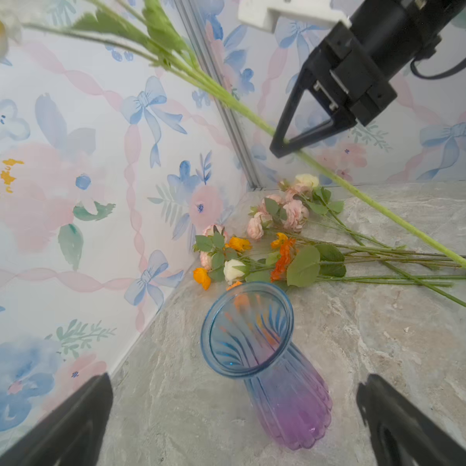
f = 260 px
<question>The vase is to the right of the end effector, true? Return a boolean.</question>
<answer>True</answer>
<question>How far forward is the vase, measured from the fingertips along where the gripper points? [cm]</question>
<answer>To be level with the vase, the gripper must still advance 13.4 centimetres.</answer>
